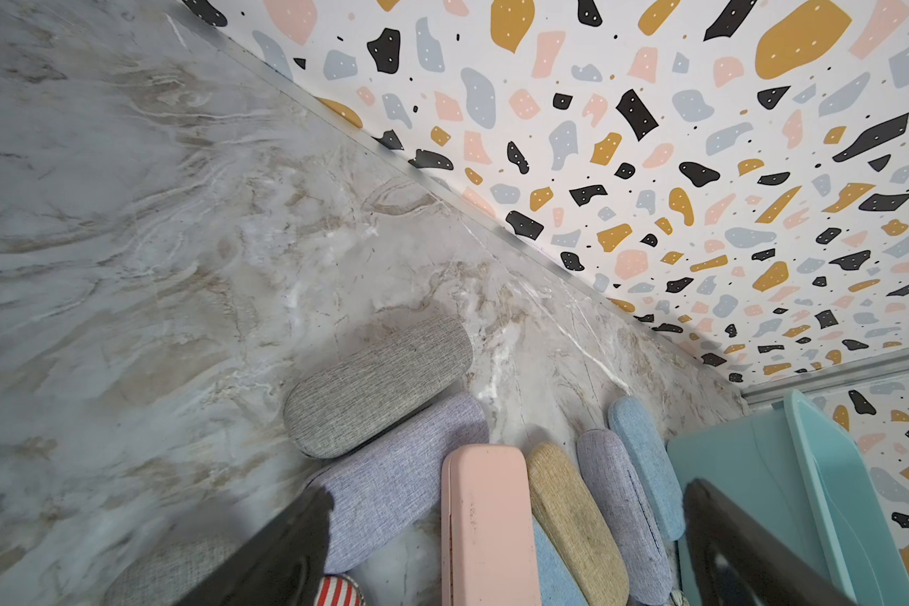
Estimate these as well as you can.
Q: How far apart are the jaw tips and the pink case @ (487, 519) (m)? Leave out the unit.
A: 0.190
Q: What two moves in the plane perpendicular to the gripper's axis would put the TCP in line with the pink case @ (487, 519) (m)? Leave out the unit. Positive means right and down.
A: -0.012, 0.160
